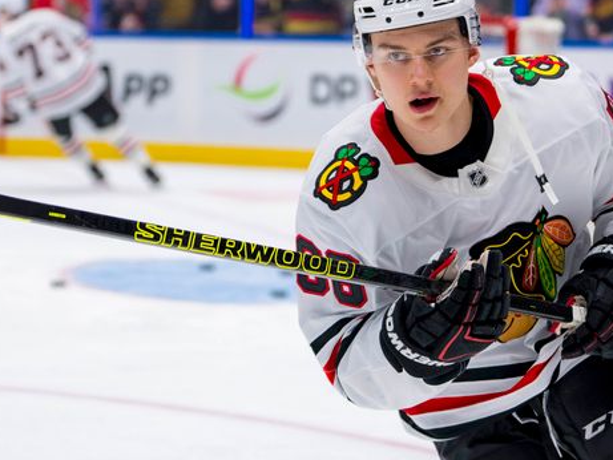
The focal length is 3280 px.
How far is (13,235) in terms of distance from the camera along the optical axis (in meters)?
14.2

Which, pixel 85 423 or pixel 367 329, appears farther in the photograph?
pixel 85 423

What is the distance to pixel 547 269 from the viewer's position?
4543mm

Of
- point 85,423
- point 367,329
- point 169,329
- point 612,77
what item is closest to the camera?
point 367,329

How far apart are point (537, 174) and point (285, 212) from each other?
37.8ft

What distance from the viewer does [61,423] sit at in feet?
25.8

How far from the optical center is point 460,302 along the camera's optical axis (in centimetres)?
392

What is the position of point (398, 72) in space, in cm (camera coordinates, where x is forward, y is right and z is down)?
(425, 12, -20)

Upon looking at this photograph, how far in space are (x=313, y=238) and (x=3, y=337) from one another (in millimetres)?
5752

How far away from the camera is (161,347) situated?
970 cm

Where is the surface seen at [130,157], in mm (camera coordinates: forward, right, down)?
(17802, -954, -394)

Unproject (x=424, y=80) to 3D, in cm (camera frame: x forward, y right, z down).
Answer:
(420, 15, -19)

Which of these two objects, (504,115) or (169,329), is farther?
(169,329)

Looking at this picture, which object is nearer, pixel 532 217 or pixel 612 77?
pixel 532 217

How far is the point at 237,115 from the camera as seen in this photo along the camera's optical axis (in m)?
20.5

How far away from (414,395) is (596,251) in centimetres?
43

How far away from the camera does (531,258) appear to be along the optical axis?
449 cm

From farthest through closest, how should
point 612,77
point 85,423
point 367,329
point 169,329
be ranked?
point 612,77, point 169,329, point 85,423, point 367,329

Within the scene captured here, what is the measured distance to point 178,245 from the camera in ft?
14.4

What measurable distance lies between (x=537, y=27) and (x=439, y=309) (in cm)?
1026

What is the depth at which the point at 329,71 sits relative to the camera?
65.7 ft

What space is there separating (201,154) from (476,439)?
53.1ft

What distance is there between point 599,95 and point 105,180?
13660mm
